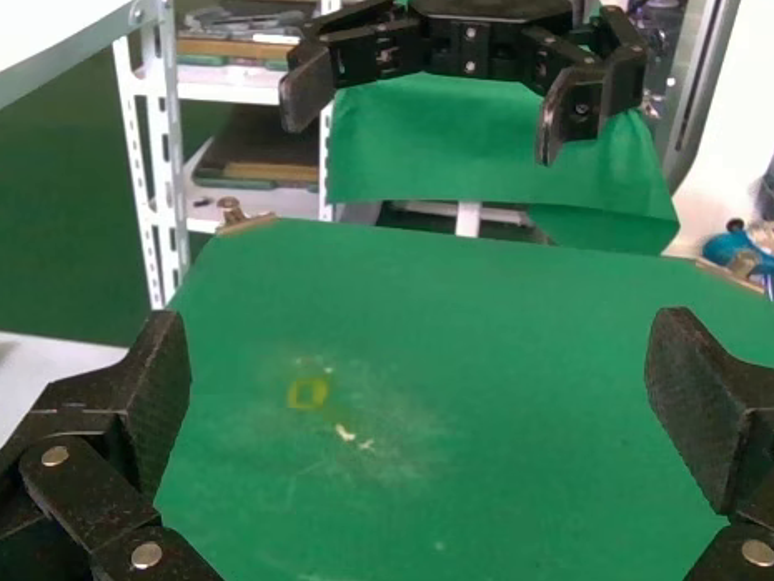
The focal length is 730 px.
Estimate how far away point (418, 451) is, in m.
0.544
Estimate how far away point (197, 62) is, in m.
1.714
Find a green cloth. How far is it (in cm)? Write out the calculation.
Pixel: (433, 134)
Edge pixels: (333, 124), (666, 189)
Apparent size = sqrt((666 - 333)^2 + (189 - 124)^2) = 339 px
Physical size ≈ 63.5 cm
Distance = focal length * physical size / apparent size = 730 * 63.5 / 339 = 136.7 cm
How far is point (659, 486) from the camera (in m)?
0.528
